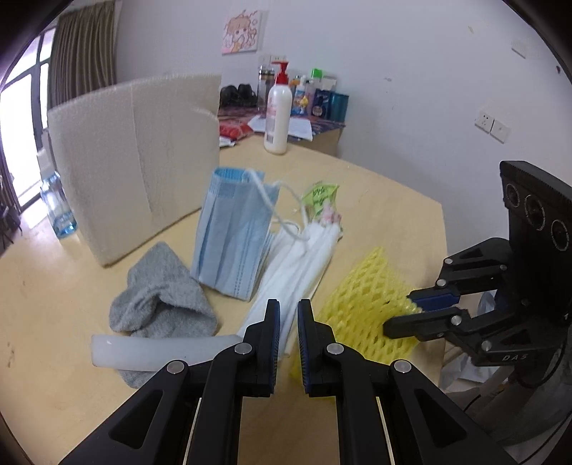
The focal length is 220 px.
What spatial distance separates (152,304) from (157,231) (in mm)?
112

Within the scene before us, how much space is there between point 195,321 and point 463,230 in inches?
47.49

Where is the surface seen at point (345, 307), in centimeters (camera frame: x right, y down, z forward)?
(3.8, 3.9, 13.8)

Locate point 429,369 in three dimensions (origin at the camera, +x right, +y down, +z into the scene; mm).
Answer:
(115, 98, 130)

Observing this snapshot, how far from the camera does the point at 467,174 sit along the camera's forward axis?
71.2 centimetres

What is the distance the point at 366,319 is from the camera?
0.131m

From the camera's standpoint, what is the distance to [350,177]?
1.227 feet

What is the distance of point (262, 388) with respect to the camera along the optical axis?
6.7cm

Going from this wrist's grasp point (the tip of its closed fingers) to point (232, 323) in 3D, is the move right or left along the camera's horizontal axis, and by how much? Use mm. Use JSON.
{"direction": "left", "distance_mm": 40}

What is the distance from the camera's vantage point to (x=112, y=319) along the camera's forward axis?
0.113 meters

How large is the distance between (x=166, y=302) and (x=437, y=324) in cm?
17.3

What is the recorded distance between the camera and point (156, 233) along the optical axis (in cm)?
20.5

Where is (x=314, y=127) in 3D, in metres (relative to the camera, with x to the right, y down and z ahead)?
(0.095, -0.421, 0.680)

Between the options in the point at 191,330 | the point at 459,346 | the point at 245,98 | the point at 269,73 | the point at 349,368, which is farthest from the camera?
the point at 245,98

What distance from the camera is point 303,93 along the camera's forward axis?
0.845 m

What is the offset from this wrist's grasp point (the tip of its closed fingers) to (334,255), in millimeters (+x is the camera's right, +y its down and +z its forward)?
(48, -28, 87)

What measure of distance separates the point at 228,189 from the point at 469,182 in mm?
1103

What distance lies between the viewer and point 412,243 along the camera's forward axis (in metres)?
0.250

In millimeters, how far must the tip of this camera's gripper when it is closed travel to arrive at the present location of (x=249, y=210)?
63

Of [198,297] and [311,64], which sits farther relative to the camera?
[311,64]

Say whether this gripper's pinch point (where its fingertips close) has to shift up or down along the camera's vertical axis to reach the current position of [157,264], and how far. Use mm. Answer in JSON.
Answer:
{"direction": "up", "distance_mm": 22}

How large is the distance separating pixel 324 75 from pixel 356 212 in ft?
3.138

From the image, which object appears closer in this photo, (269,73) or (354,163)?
(269,73)

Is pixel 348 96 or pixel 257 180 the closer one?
pixel 257 180

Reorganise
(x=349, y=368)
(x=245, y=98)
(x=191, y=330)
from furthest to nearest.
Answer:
(x=245, y=98) → (x=191, y=330) → (x=349, y=368)

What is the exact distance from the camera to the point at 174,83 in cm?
13.2

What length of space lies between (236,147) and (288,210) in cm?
26.8
